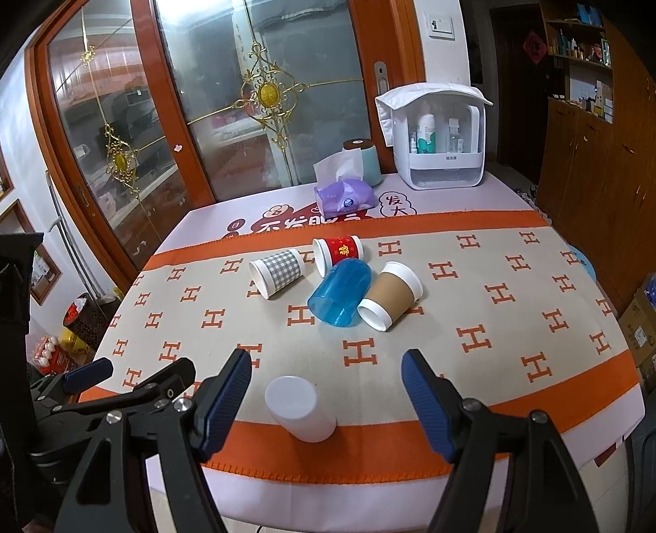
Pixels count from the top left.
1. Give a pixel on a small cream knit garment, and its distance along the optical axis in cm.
There isn't a small cream knit garment in this view.
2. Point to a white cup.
[300, 409]
